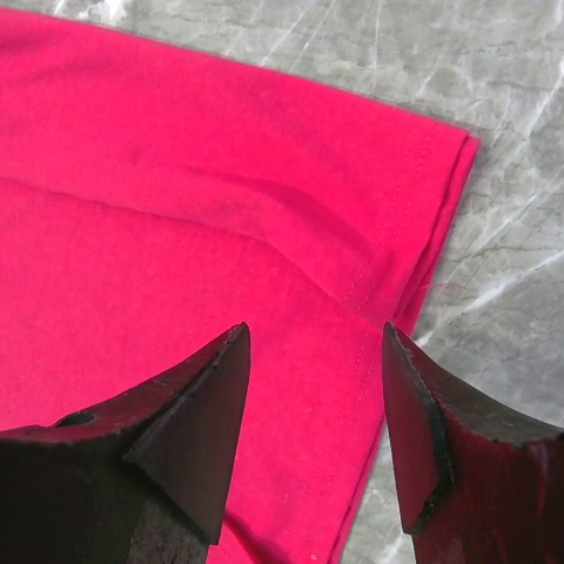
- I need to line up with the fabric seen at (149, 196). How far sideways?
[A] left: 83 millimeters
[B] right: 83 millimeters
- A
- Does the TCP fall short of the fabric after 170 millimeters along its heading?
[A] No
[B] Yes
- A
